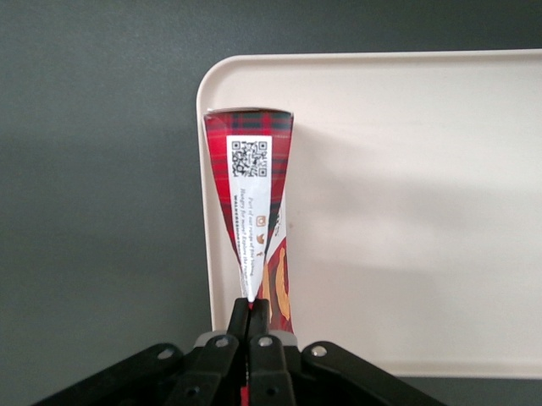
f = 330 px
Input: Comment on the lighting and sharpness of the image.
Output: The lighting is soft and fairly even with faint shadows, and the picture is reasonably clear, though the smallest print is hard to read.
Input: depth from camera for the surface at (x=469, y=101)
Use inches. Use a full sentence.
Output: The distance between the lens and the surface at (x=469, y=101) is 9.5 inches.
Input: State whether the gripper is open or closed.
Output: The gripper's jaws are closed together at the package's lower end, apparently gripping it.
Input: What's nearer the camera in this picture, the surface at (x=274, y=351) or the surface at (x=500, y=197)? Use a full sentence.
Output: Of the surface at (x=274, y=351) and the surface at (x=500, y=197), nearest the camera position is the surface at (x=274, y=351).
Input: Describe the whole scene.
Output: A black gripper reaches in from the bottom of the view towards a red tartan package with a white panel and a QR code. The package is over the left side of an otherwise empty cream tray with rounded corners. The tray sits on a plain dark grey surface.
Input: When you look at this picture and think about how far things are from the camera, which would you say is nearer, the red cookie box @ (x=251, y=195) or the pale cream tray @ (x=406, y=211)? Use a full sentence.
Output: Of the red cookie box @ (x=251, y=195) and the pale cream tray @ (x=406, y=211), the camera is closer to the red cookie box.
